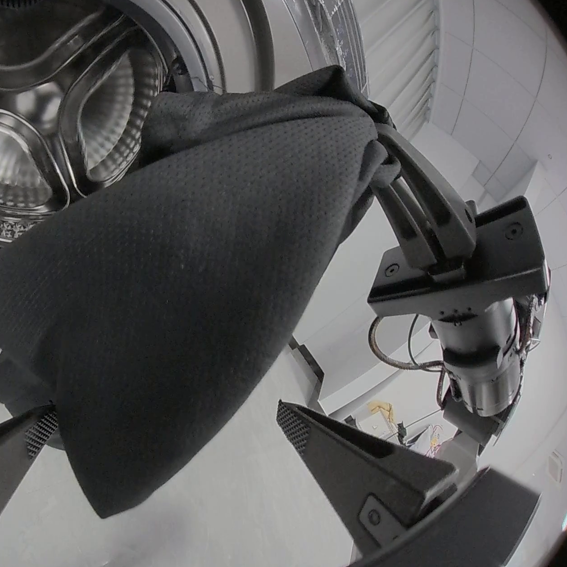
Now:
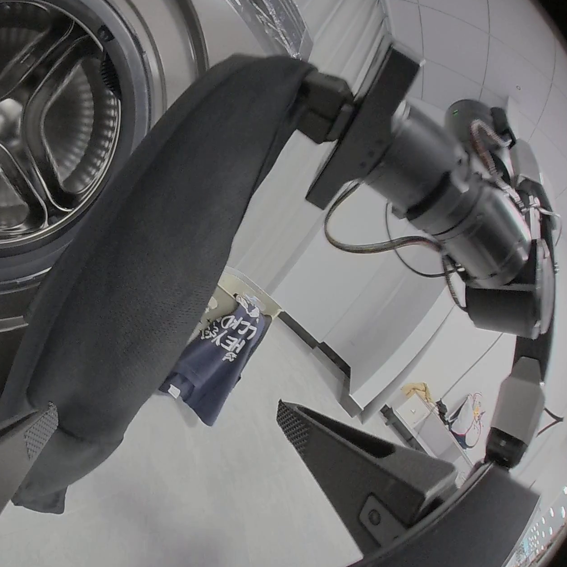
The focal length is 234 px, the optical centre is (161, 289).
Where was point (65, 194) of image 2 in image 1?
[89, 182]
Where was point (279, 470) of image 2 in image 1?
[243, 459]
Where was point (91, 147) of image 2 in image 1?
[123, 136]
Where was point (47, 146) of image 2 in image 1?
[81, 134]
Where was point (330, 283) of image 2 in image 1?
[321, 290]
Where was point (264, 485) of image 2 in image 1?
[228, 470]
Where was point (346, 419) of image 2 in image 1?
hidden
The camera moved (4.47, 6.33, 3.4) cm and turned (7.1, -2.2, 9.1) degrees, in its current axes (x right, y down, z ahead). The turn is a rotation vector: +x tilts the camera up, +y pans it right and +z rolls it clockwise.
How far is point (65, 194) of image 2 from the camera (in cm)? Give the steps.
Same point in image 1: (89, 182)
Lens distortion: too large to triangulate
Estimated depth ≈ 49.9 cm
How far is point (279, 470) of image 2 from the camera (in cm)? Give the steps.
Same point in image 1: (243, 459)
Lens distortion: too large to triangulate
Estimated depth ≈ 58.2 cm
